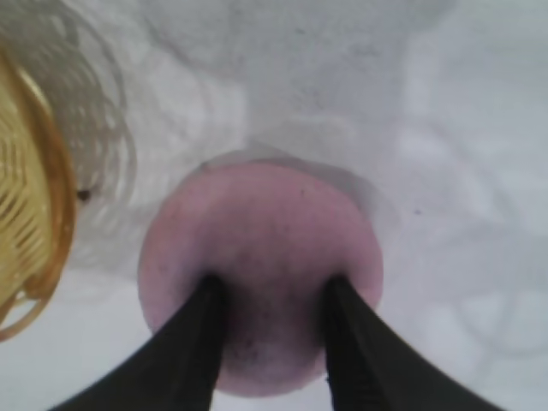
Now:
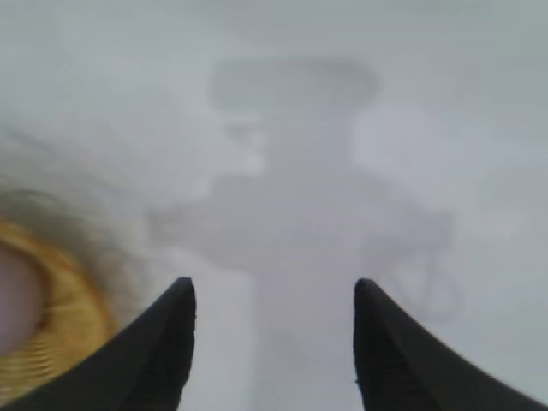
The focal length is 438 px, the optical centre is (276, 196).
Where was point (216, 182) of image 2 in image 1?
out of view
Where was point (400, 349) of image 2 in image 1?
on the gripper
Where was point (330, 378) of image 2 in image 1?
[468, 234]
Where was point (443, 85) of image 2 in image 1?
out of view
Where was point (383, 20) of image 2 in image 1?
out of view
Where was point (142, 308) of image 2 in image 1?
[116, 129]
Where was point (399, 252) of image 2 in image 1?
out of view
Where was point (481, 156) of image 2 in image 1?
out of view
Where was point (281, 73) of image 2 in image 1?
out of view
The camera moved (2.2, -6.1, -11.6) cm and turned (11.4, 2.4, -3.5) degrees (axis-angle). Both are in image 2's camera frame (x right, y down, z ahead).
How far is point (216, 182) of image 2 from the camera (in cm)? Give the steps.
Match in image 1: out of view, so can't triangulate
Estimated depth ≈ 24.0 cm
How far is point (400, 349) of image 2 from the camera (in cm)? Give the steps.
Match in image 1: it moves with the camera, so can't triangulate
Estimated depth ≈ 8.6 cm
